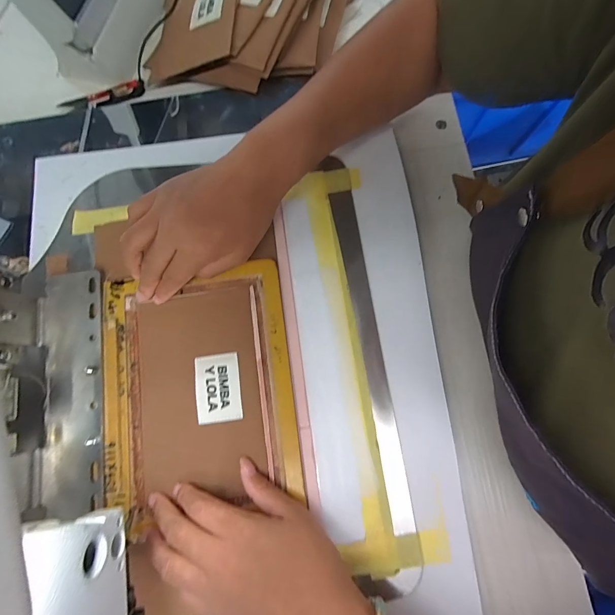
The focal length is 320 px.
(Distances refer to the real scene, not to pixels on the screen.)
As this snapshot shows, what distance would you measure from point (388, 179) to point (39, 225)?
36.8 cm

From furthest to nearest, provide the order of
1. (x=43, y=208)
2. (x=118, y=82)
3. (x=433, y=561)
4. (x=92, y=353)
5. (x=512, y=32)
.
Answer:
(x=118, y=82)
(x=43, y=208)
(x=92, y=353)
(x=433, y=561)
(x=512, y=32)

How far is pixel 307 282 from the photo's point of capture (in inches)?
12.00

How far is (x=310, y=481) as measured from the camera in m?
0.267

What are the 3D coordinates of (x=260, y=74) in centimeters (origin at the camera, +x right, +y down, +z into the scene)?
(-5.1, -24.9, 33.9)

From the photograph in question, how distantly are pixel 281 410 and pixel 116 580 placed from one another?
148 millimetres

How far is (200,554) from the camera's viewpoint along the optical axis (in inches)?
8.84

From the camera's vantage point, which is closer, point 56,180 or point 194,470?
point 194,470

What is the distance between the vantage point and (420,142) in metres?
0.352

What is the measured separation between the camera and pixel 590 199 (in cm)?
17.5

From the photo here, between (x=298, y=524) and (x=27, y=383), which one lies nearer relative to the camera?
(x=298, y=524)

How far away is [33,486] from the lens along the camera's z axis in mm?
270

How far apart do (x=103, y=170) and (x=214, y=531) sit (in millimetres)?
359

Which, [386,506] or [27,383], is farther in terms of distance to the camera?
[27,383]

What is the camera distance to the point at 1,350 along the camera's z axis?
26.0cm

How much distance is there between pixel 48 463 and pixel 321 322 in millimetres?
264

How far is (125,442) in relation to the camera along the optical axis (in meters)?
0.281

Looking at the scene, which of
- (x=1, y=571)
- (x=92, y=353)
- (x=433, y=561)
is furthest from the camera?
(x=92, y=353)

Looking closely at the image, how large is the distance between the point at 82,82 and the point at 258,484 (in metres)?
0.505

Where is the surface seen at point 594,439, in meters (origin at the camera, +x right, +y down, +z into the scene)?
(0.160, 0.074, 0.177)

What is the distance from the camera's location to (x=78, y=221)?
325 millimetres

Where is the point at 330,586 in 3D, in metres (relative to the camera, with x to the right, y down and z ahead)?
(0.015, 0.190, 0.216)

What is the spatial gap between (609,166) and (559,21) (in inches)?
3.75
